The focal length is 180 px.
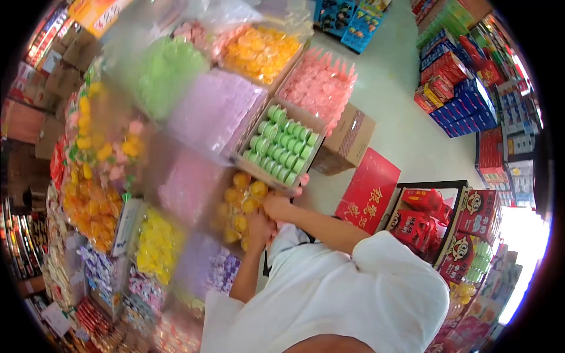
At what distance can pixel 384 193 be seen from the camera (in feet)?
4.807

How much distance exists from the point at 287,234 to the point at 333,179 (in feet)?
3.097

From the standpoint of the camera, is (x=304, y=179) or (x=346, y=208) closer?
(x=304, y=179)

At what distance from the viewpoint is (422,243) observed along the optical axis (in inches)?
37.60

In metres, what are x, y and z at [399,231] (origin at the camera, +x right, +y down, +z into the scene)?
(1.022, 0.451, 1.139)

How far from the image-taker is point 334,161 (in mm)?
990

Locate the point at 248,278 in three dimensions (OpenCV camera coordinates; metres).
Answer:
(-0.065, 0.293, 0.450)

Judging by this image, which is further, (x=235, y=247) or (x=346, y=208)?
(x=346, y=208)

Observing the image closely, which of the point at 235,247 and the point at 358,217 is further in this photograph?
the point at 358,217

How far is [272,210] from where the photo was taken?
56.3 cm

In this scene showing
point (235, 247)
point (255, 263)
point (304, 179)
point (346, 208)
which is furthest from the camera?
point (346, 208)

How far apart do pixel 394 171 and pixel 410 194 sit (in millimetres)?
344

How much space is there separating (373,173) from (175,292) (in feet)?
5.586

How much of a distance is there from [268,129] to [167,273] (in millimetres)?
723

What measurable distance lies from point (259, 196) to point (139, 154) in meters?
0.474

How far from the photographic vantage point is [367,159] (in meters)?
1.476

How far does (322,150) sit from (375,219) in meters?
0.958

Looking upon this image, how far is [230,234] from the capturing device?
67.3 cm

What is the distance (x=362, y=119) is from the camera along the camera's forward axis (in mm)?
874

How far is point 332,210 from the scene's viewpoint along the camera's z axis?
1394mm

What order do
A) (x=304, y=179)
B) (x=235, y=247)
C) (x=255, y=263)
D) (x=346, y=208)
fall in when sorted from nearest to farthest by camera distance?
(x=255, y=263), (x=304, y=179), (x=235, y=247), (x=346, y=208)

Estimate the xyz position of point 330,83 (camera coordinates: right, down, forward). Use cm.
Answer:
(26.5, -41.9, 72.2)

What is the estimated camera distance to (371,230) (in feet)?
4.776
